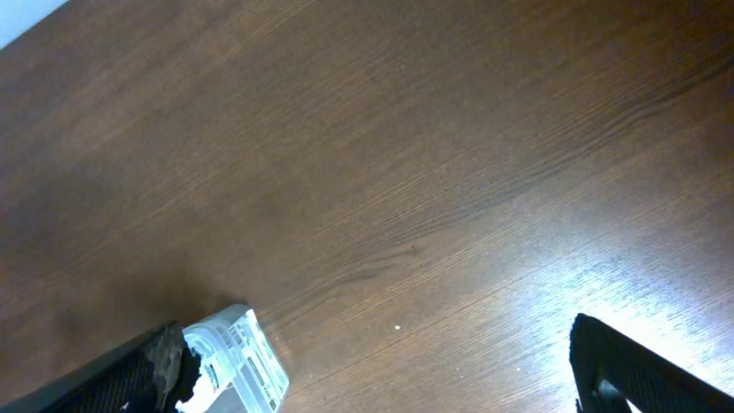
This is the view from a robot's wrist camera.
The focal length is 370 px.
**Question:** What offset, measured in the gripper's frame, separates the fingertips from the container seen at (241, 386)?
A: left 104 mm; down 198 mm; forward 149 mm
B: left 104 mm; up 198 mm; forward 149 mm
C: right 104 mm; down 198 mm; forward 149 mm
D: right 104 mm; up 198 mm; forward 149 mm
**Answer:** A

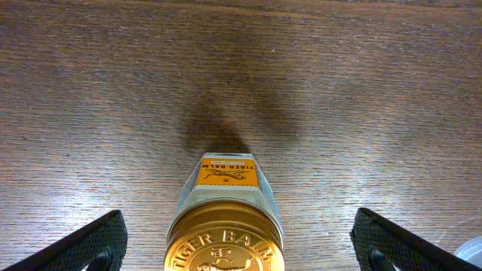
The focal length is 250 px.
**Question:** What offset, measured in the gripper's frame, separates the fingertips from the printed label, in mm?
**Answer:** Left 6 mm; up 15 mm; forward 12 mm.

